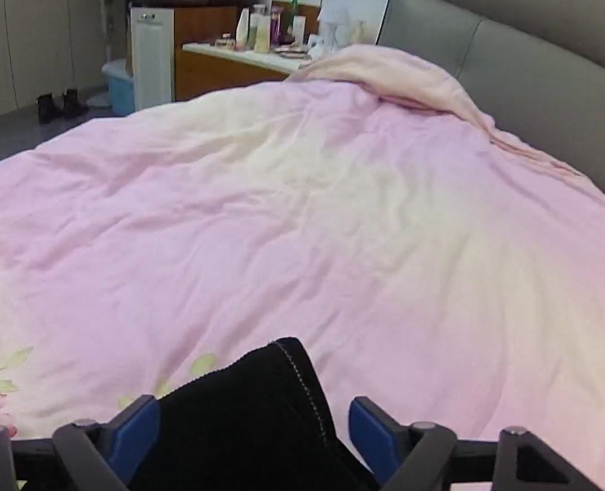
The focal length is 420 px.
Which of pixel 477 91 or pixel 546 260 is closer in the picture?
pixel 546 260

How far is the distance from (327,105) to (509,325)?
50.1 centimetres

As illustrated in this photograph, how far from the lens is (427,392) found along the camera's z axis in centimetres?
30.9

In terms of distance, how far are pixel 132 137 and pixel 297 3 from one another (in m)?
1.356

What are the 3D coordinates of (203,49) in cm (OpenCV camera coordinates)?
(-35.0, -75.7, 144.8)

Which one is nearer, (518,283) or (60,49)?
(518,283)

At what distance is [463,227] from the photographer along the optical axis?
0.485m

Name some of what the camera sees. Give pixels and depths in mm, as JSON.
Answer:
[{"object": "toiletry-covered dresser", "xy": [238, 58], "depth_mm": 1337}, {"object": "pink floral duvet", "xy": [261, 239], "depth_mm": 431}]

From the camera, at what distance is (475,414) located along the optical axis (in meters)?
0.296

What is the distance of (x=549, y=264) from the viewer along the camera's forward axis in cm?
45.9

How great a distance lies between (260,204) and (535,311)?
32.8 cm

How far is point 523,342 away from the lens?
0.359m

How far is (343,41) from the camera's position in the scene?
1414mm

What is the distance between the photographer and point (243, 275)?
1.259 ft

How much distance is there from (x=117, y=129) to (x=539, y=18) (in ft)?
3.438

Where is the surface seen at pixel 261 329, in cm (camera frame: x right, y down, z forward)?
(-3.3, 6.8, 33.6)

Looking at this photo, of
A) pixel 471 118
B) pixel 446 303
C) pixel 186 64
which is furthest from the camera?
pixel 186 64

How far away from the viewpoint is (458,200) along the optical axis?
0.536 meters
